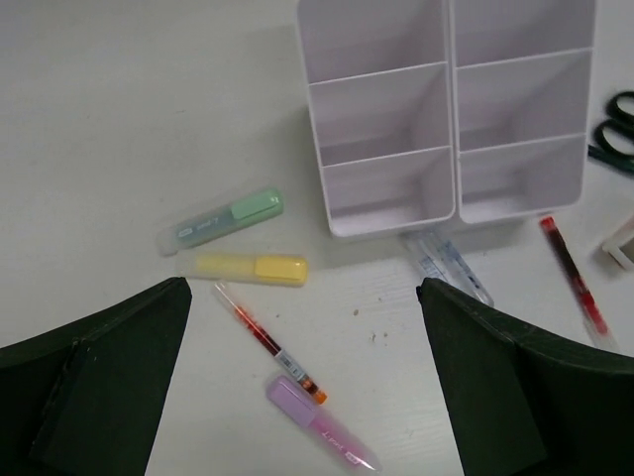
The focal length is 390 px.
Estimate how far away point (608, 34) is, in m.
0.370
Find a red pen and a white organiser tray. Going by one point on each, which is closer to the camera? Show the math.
Red pen: at (597, 327), depth ≈ 34.0 cm
White organiser tray: at (448, 103), depth ≈ 26.0 cm
Comparison: 26.0 < 34.0
Answer: white organiser tray
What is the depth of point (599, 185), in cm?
35.6
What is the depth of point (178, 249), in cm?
35.3
